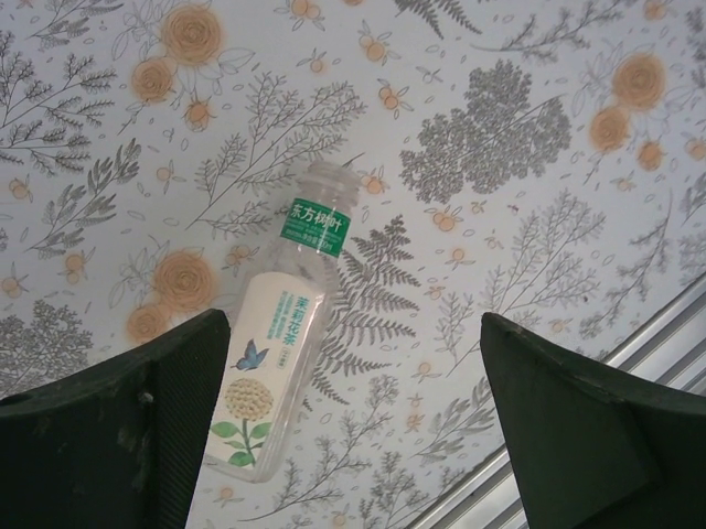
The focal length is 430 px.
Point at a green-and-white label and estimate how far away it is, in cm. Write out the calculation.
Position in the image: (314, 226)
Opposite edges: (288, 215), (344, 237)
Size in the image = sqrt((344 - 288)^2 + (237 - 215)^2) = 60 px
True size ≈ 3.8 cm
Distance from the camera = focal length * true size / size in the image = 430 * 3.8 / 60 = 27.2 cm
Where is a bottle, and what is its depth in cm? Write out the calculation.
Position in the image: (278, 327)
Opposite edges: (234, 476), (325, 162)
Size in the image = sqrt((325 - 234)^2 + (476 - 162)^2) = 327 px
True size ≈ 20.2 cm
Distance from the camera = focal length * true size / size in the image = 430 * 20.2 / 327 = 26.6 cm
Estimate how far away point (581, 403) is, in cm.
7.9
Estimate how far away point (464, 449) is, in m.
0.334
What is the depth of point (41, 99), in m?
0.295
